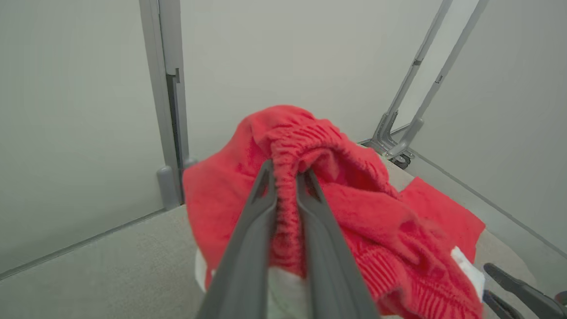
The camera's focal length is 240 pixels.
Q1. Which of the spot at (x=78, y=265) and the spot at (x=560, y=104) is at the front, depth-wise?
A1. The spot at (x=78, y=265)

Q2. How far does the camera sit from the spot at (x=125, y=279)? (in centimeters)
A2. 31.4 cm

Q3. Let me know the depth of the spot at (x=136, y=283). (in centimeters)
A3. 31.0 cm

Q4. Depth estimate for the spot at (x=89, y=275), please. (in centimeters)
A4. 31.3 cm

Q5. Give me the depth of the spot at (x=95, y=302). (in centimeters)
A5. 28.8 cm

